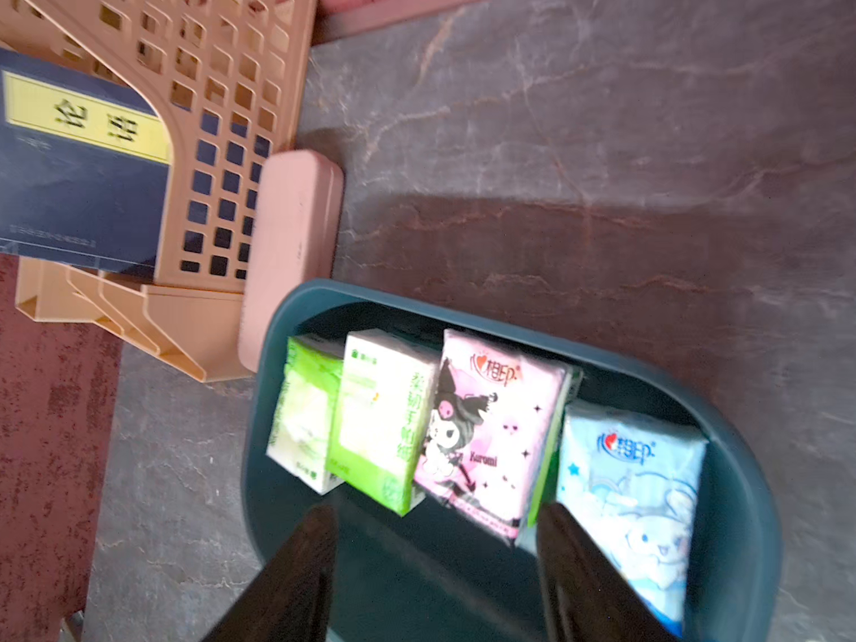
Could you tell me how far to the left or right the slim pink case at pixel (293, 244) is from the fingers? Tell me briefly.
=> Looks like 10.4 centimeters to the left.
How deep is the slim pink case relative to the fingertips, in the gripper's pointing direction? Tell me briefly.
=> 20.8 centimeters ahead.
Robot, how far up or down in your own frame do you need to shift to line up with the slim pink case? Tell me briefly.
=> Roughly 0.4 centimeters up.
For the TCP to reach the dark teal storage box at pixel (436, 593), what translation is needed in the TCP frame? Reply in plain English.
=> Approximately 0.2 centimeters to the right, 14.7 centimeters down and 6.7 centimeters forward.
